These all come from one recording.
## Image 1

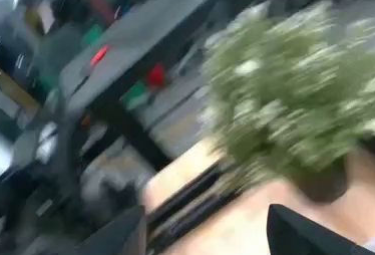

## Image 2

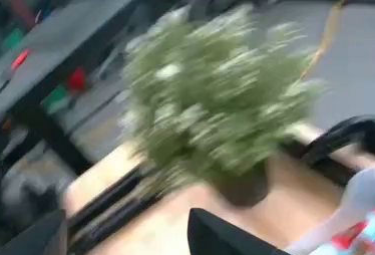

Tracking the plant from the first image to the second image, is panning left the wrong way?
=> no
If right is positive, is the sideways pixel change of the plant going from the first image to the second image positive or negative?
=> negative
